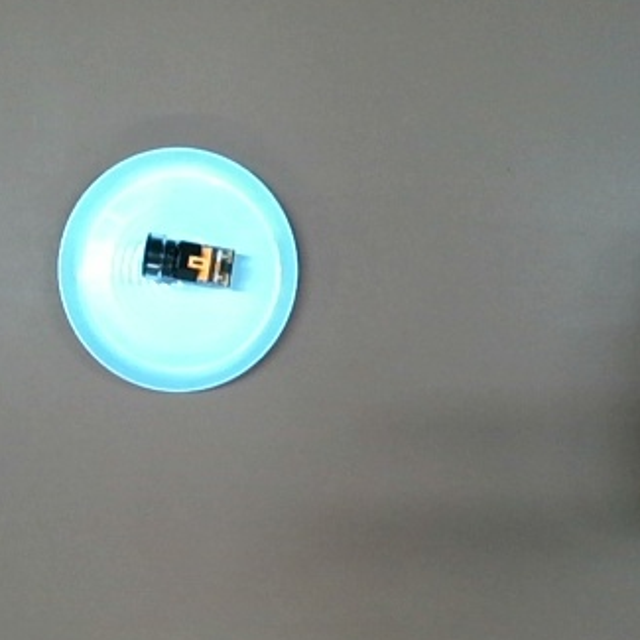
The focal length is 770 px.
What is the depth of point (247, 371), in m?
0.610
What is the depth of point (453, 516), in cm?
61.9
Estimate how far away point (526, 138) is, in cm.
57.7
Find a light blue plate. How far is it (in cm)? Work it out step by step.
Position in the image: (168, 335)
Opposite edges: (178, 148), (178, 390)
Size in the image = 390 - 148 = 242 px
Actual size ≈ 18.4 cm
Distance = focal length · actual size / size in the image = 770 · 18.4 / 242 = 58.5 cm
